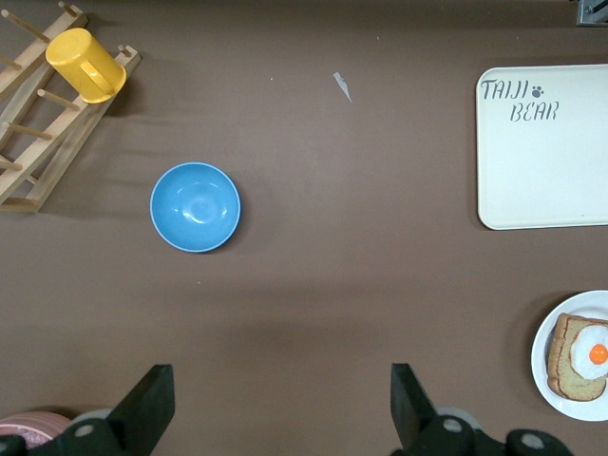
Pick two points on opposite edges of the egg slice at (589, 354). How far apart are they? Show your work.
True size: about 8.9 cm
Opposite edges: (589, 326), (589, 379)
Apparent size = 379 - 326 = 53 px
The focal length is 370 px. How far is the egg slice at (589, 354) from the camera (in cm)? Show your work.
Depth = focal length * true size / apparent size = 370 * 8.9 / 53 = 62.1 cm
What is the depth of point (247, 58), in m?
0.588
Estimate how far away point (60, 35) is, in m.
0.484
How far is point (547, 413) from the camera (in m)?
0.638
